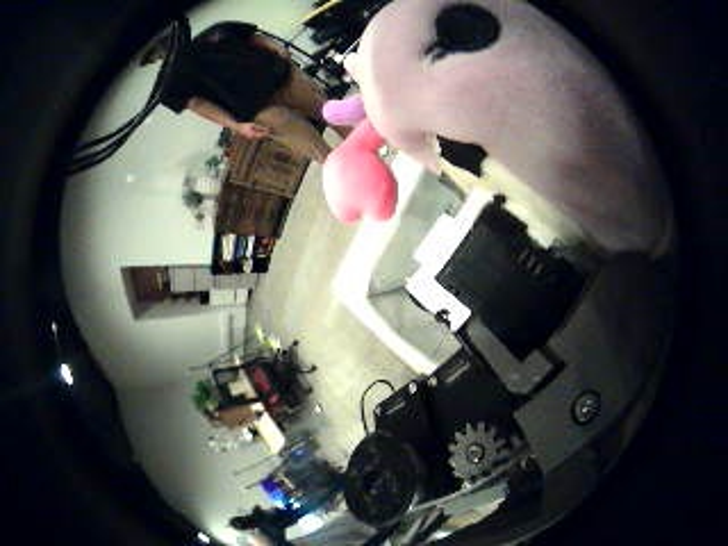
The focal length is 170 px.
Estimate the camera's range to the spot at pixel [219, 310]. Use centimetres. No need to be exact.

250

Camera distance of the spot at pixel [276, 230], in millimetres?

2035

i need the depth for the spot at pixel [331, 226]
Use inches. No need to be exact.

62

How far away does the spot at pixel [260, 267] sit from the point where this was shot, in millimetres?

2363

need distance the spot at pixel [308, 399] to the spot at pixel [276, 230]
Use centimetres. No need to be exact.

233

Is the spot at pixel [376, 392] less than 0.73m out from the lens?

No.

